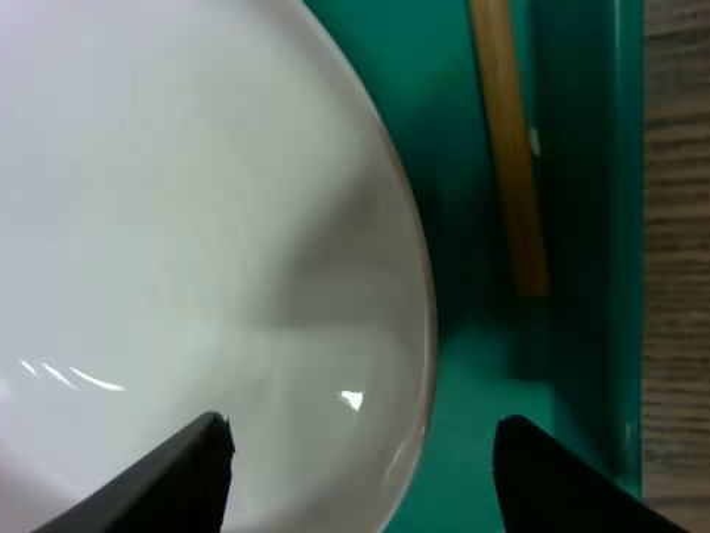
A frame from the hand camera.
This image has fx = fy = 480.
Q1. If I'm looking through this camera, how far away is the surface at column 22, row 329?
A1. 14.1 cm

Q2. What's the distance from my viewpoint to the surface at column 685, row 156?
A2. 9.4 cm

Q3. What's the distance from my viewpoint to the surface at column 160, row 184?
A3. 11.7 cm

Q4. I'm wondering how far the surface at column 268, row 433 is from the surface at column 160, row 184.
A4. 6.9 cm

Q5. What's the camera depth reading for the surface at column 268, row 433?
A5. 12.7 cm

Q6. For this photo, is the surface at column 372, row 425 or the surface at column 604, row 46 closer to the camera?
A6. The surface at column 604, row 46

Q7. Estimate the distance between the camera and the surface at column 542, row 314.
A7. 10.6 cm

